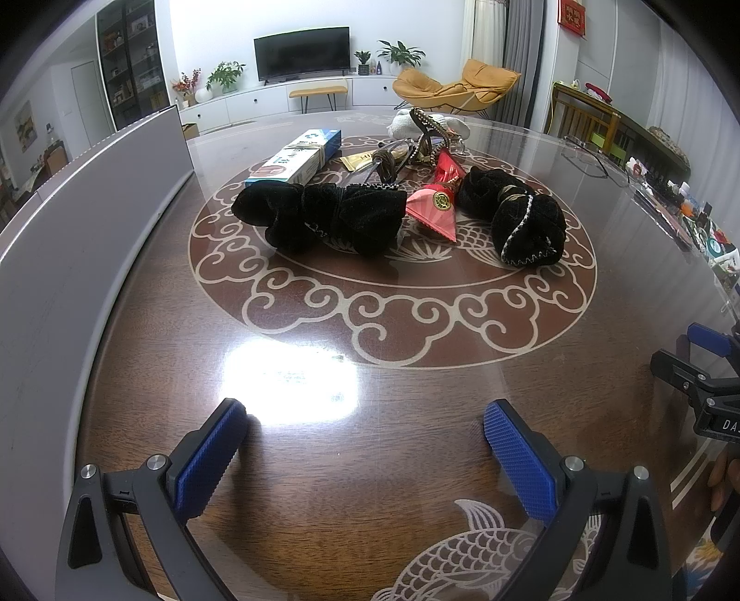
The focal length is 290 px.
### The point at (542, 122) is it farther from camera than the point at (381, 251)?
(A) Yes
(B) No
A

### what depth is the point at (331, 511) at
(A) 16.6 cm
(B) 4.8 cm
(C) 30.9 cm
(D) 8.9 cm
D

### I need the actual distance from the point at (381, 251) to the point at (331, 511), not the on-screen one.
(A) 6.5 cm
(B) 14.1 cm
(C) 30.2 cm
B

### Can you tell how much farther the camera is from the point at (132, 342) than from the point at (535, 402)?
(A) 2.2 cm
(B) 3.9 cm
A

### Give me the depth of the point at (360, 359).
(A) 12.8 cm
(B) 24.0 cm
A

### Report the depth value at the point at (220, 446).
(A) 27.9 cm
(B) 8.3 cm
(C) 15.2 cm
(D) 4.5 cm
B

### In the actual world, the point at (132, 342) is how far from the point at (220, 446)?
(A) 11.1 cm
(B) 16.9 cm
A

